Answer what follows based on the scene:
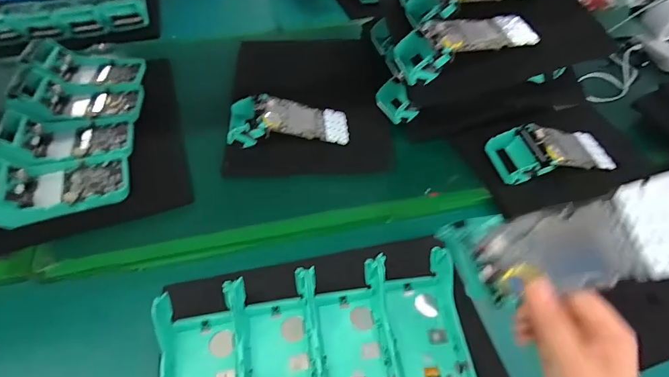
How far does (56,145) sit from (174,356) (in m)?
0.379

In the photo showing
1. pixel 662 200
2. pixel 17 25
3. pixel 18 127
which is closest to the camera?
pixel 662 200

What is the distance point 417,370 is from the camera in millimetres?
384

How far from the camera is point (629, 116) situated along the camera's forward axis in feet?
1.985

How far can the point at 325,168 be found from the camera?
1.924ft

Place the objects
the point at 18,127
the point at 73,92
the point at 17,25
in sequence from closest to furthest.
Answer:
the point at 18,127 < the point at 73,92 < the point at 17,25

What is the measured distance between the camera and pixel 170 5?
0.867m

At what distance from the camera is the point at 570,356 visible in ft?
0.932

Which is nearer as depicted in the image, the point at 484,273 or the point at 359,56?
the point at 484,273

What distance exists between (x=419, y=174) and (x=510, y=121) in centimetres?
21.9

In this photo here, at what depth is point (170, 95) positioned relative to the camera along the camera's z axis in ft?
2.138

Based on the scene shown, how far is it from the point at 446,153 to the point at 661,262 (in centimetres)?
33.2

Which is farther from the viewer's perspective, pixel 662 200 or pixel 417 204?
pixel 417 204

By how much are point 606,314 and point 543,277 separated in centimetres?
4.7

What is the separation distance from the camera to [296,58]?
0.769 metres

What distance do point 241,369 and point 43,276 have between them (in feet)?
0.909

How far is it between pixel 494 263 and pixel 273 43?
60.2cm

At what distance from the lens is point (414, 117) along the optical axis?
576mm

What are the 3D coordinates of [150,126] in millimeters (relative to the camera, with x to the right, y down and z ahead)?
(-290, -98, 579)

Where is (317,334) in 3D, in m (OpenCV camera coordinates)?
(-0.018, 0.153, 0.392)

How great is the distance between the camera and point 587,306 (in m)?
0.288

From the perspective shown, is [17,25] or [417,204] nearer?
[417,204]

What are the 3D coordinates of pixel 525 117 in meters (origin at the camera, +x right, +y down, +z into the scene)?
(0.327, -0.122, 0.659)
